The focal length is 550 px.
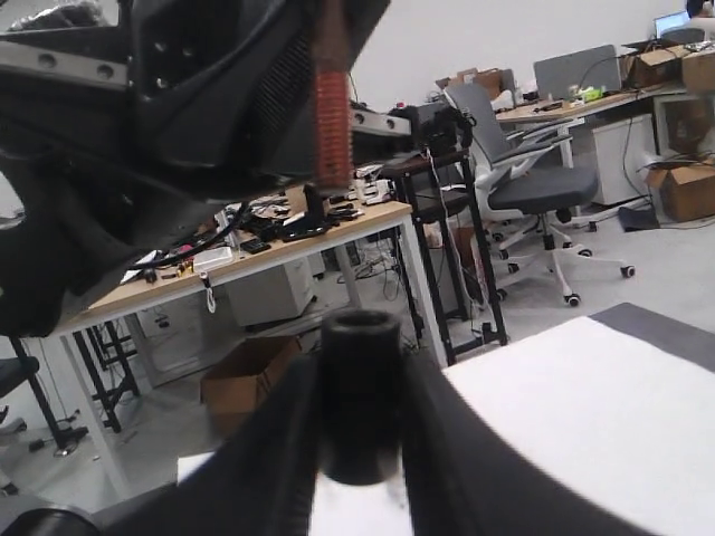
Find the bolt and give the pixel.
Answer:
[332,124]

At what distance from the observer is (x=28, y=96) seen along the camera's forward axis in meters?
0.161

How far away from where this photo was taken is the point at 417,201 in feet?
6.887

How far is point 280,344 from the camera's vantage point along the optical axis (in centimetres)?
223.3

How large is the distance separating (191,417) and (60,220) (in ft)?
7.508

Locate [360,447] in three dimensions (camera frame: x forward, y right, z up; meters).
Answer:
(0.109, 0.000, -0.041)

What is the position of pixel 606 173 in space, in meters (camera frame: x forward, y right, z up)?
(3.474, 1.556, 0.430)

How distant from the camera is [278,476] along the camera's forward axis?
0.240 feet

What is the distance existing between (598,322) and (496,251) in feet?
8.354

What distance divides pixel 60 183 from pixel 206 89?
0.342 feet

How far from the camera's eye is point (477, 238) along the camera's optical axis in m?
2.365

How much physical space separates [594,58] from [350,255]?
79.44 inches

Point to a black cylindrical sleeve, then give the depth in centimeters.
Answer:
(360, 385), 10.9 centimeters

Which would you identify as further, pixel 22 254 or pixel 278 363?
pixel 278 363

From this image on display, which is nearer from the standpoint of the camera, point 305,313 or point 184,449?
point 184,449

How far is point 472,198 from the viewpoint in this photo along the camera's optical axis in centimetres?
221.0

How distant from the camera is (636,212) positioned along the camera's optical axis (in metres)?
3.349

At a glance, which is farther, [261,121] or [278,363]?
[278,363]

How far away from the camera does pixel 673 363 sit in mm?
646
